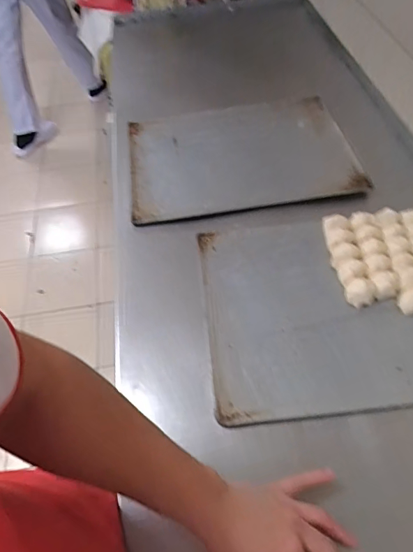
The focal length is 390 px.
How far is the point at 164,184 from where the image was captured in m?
0.821

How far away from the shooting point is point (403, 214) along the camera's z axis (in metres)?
0.678

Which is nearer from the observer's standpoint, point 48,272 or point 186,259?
point 186,259

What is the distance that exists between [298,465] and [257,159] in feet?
2.056

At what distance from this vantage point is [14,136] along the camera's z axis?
2.169 meters

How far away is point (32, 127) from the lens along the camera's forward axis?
7.087 feet

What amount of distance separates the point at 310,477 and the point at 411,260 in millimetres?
378

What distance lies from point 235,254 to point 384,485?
388mm

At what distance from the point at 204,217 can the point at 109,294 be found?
3.203ft

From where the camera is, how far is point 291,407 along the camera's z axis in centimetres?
50.9

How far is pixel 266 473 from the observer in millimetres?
466

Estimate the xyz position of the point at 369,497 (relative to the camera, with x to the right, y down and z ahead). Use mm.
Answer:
(190, 258, 454)

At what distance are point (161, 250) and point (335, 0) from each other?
817mm

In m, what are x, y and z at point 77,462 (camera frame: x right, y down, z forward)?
(-0.110, 0.158, 0.331)

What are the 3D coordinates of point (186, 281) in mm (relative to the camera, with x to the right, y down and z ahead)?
(-33, 10, 646)

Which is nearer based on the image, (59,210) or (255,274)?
(255,274)

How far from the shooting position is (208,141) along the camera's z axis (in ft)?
2.935

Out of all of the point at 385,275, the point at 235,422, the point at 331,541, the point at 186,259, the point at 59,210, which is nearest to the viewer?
the point at 331,541

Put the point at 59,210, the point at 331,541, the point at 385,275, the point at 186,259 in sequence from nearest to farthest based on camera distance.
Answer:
the point at 331,541 < the point at 385,275 < the point at 186,259 < the point at 59,210

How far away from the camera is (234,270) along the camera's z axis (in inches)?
25.70

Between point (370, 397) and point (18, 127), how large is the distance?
7.501ft

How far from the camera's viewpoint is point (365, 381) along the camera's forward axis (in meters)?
0.525
